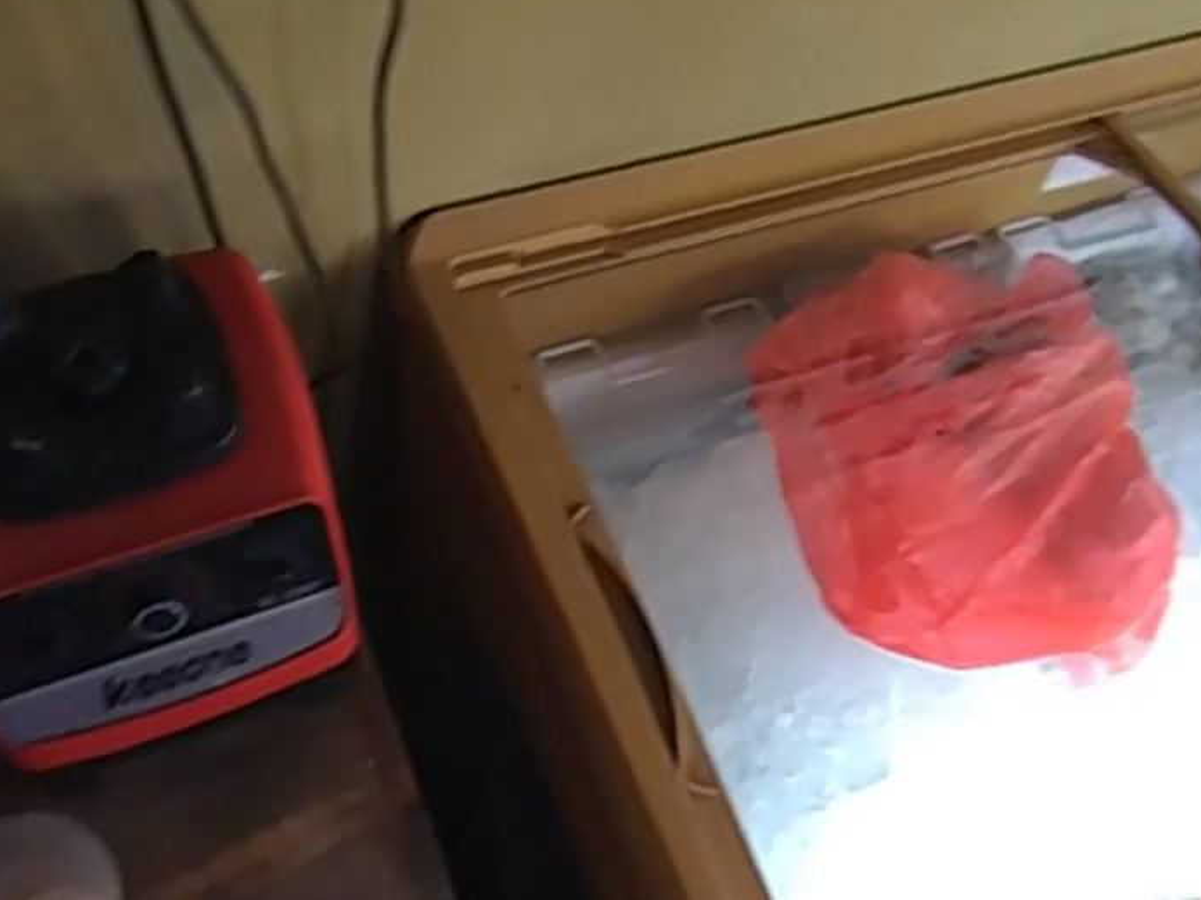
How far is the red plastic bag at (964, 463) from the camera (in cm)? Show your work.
Opposite edges: (777, 479), (1161, 482)
Physical size ≈ 25.5 cm
Size in the image = √((1161 − 777)² + (482 − 479)²) = 384 px
Focal length ≈ 1260 px
Distance = focal length × physical size ÷ size in the image = 1260 × 25.5 ÷ 384 = 83.7 cm
